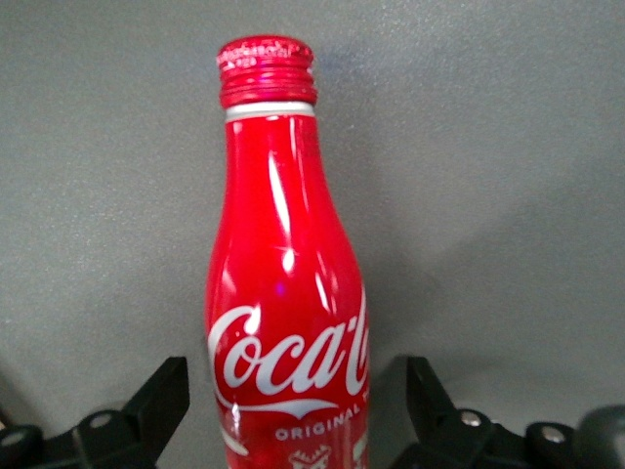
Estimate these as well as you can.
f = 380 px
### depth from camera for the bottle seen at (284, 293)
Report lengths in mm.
98 millimeters

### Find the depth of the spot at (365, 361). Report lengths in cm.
11.5 centimeters

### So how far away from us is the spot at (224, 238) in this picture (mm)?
107 millimeters

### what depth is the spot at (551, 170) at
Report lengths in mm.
137 millimeters

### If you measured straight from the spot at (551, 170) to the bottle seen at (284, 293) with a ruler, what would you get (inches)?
4.3 inches

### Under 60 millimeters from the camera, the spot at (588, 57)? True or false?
false

